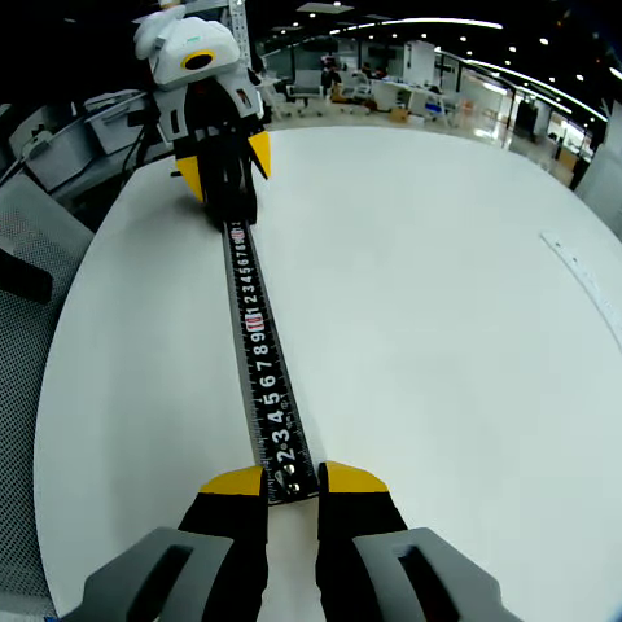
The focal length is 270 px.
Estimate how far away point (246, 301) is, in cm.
18.3
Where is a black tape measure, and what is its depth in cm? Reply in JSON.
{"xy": [279, 437], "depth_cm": 12.6}
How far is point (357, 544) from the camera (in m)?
0.05
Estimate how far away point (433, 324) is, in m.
0.17
